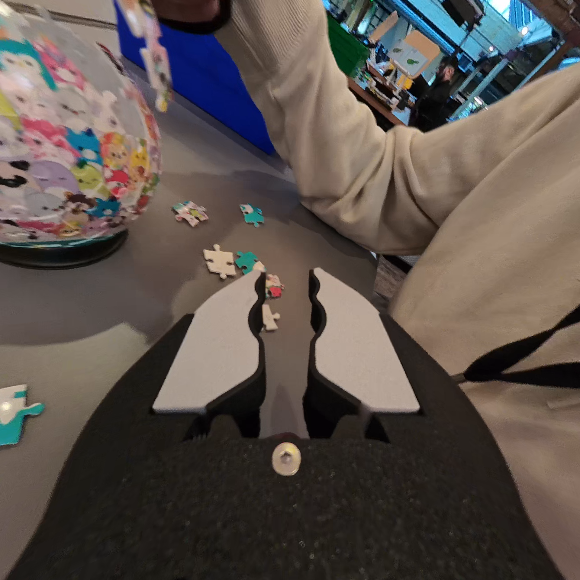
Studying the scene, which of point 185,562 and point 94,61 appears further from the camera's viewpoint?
point 94,61

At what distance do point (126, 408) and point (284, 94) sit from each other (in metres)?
0.30

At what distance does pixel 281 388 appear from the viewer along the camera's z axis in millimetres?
195

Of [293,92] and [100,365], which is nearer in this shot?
[100,365]

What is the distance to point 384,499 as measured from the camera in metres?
0.04

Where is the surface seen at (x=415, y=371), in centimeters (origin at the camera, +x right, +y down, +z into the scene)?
(3.7, 2.4, 7.2)

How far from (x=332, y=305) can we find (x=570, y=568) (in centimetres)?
23.7

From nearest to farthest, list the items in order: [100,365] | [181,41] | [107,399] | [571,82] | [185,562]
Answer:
[185,562]
[107,399]
[100,365]
[571,82]
[181,41]

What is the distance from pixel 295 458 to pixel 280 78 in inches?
12.07

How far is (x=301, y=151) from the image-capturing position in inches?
11.44

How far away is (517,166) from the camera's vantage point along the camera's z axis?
8.87 inches

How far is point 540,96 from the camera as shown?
0.758 feet

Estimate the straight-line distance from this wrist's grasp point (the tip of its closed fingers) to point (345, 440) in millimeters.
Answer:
99

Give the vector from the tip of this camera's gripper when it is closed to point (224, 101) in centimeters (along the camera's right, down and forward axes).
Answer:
(-10.0, -28.3, 23.5)

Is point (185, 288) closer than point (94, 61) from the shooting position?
No

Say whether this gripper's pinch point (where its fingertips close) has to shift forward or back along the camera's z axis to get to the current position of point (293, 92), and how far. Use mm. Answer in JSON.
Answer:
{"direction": "forward", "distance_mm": 103}

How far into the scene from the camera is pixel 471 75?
4.47 meters

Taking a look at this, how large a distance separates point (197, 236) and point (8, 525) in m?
0.21

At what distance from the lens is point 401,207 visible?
32.1 cm

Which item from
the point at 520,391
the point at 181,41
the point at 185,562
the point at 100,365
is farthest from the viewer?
the point at 181,41

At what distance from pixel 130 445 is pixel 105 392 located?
0.12m

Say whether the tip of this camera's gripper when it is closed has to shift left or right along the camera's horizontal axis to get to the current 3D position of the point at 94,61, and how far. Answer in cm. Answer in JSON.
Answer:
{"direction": "left", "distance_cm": 8.7}

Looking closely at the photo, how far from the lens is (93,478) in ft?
0.16

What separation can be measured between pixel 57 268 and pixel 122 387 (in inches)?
6.11

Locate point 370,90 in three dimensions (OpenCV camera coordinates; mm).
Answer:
(450, -1117, 1365)

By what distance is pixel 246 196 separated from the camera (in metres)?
0.32

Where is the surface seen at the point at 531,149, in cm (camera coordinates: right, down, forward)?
(21.6, -12.6, 21.8)
